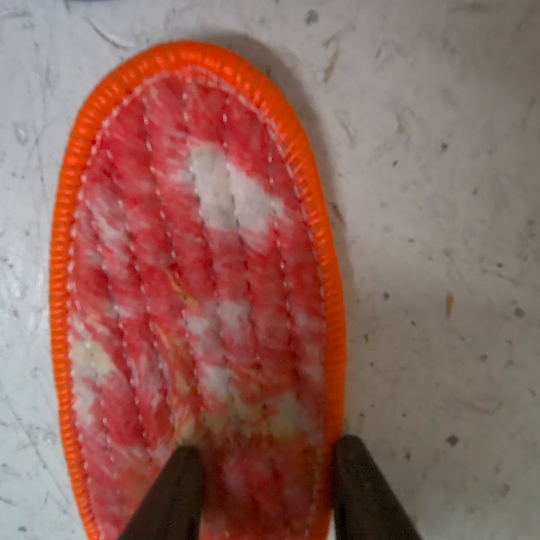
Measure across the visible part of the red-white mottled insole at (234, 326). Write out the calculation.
Actual span ≈ 6.3 cm
Edge pixels: (69, 327), (325, 326)
Apparent span = √((325 − 69)² + (327 − 326)²) = 256 px
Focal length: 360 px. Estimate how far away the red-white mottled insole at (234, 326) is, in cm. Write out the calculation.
Depth = focal length × actual span ÷ apparent span = 360 × 6.3 ÷ 256 = 8.9 cm
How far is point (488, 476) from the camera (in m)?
0.096
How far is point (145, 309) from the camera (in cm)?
8.7
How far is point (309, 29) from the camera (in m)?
0.081
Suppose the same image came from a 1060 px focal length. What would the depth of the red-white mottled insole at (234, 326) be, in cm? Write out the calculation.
Depth = focal length × actual span ÷ apparent span = 1060 × 6.3 ÷ 256 = 26.1 cm
